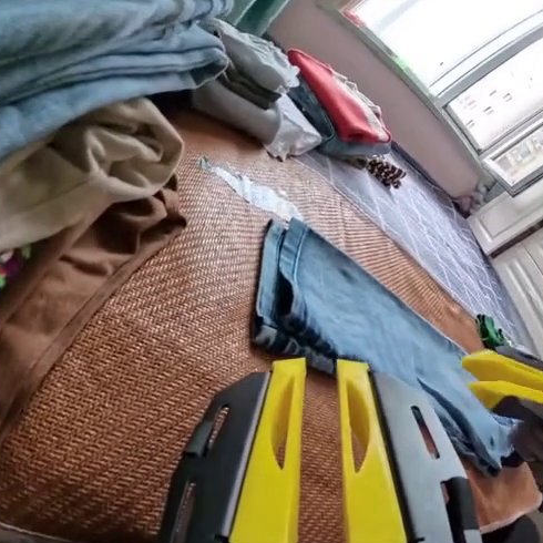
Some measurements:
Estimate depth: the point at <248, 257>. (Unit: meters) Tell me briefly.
Roughly 0.449 m.
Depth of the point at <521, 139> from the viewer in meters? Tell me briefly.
About 2.575 m.
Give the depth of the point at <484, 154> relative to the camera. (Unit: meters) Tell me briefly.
Roughly 2.868 m from the viewpoint.
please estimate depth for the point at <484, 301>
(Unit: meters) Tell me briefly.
About 1.664 m.
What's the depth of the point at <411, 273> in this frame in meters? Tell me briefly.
Roughly 0.952 m from the viewpoint.
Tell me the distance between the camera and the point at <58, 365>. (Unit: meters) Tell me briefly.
It's about 0.216 m away.
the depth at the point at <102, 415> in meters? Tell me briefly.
It's 0.212 m away.
